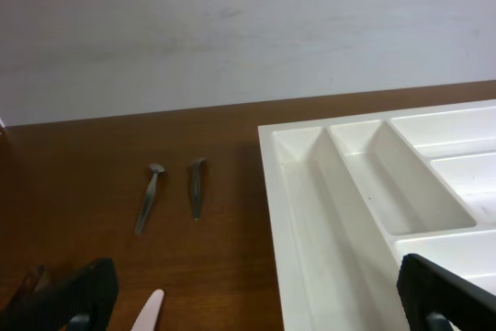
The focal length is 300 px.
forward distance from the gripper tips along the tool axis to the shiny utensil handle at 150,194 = 26.7 cm
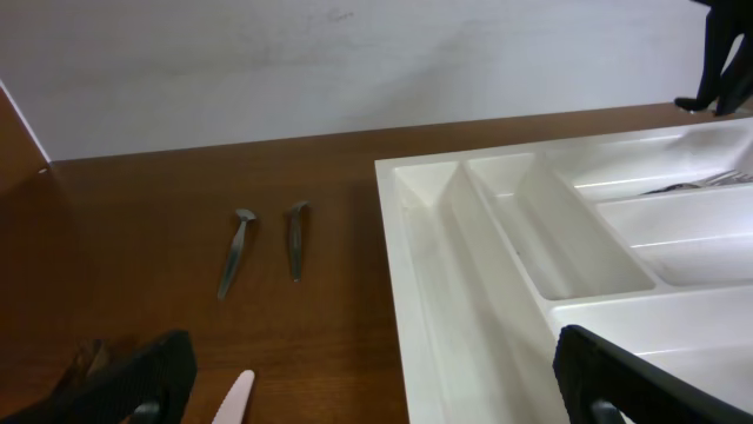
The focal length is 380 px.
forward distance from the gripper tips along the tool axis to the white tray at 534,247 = 24.0 cm
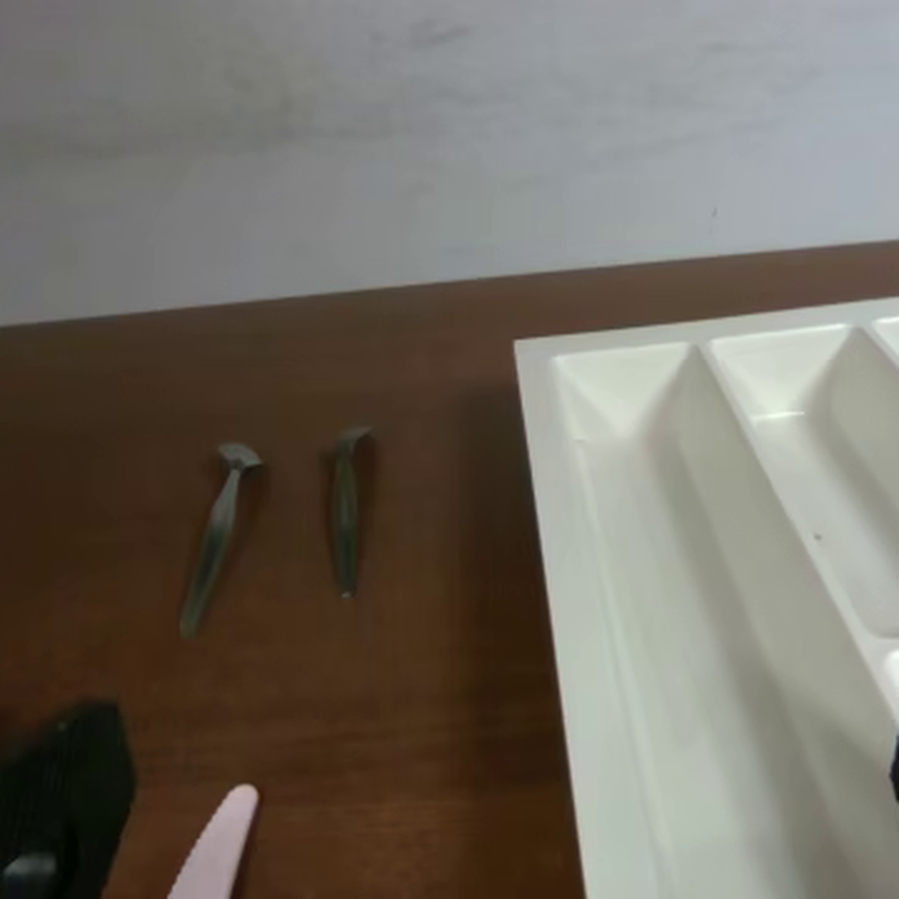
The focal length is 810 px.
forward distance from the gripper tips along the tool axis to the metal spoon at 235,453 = 32.2 cm
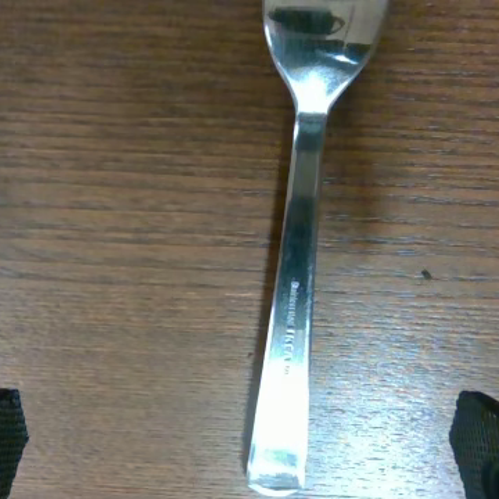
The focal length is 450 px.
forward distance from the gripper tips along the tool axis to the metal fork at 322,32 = 3.4 cm
